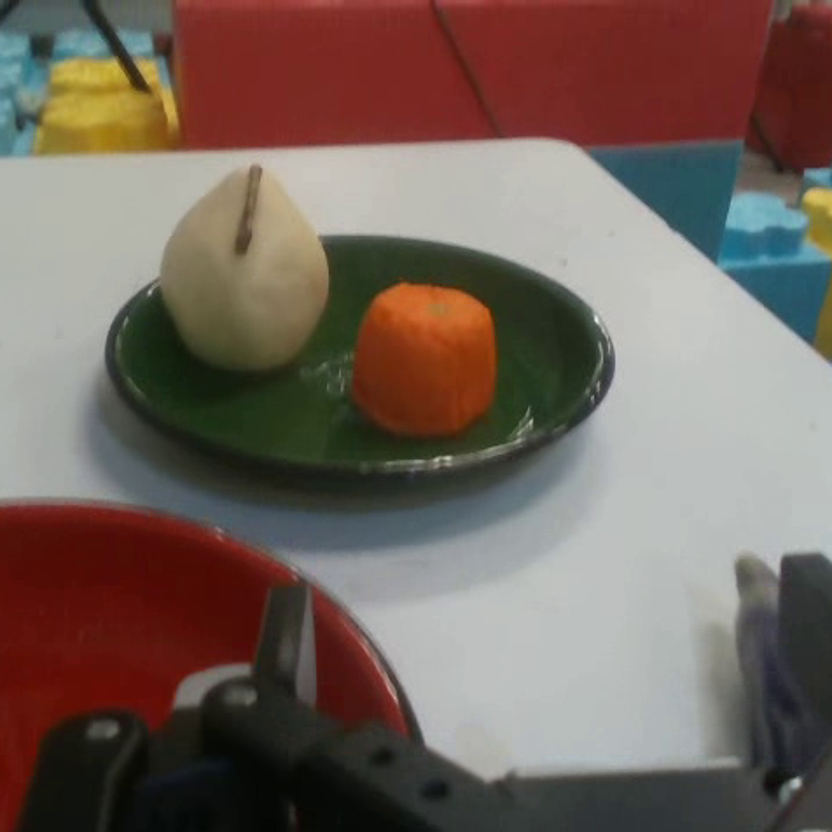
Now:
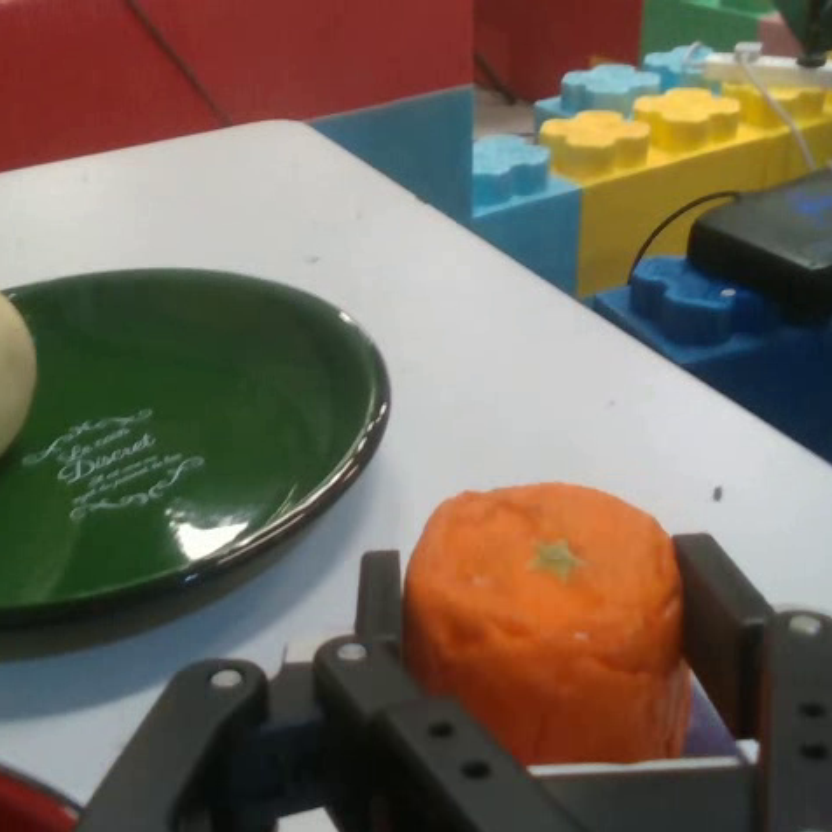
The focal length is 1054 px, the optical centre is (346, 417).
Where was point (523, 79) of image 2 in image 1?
[796, 149]
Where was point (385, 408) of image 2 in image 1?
[604, 386]
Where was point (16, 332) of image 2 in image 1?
[321, 268]
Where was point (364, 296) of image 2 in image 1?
[604, 300]
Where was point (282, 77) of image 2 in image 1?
[561, 105]
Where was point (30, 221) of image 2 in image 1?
[326, 190]
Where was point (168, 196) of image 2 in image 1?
[445, 189]
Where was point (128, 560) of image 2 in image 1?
[372, 459]
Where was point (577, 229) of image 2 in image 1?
[821, 300]
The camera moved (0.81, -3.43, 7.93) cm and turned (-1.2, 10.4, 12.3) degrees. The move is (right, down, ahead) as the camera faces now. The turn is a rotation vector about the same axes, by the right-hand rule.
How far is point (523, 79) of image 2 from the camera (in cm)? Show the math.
In image 1: (796, 149)
Lens distortion: small
Corrected for the turn = (796, 149) rotated by (1.2, -10.4, -12.3) degrees = (522, 74)
Shift in y = 74 - 79 = -5 px, too small to triangulate
Estimated depth ≈ 253.0 cm
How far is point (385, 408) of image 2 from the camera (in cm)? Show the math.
In image 1: (604, 386)
Lens distortion: small
Corrected for the turn = (604, 386) rotated by (1.2, -10.4, -12.3) degrees = (395, 332)
Shift in y = 332 - 408 = -76 px
Pixels from centre = 332 - 417 = -85 px
Depth = (focal length * move down - pixels from centre * move ahead) / shift = (1054 * (-3.43) - (-85) * 7.93) / (-76) = (-3615.22 - (-674.05)) / (-76) = -2941.17 / (-76) = 38.7 cm
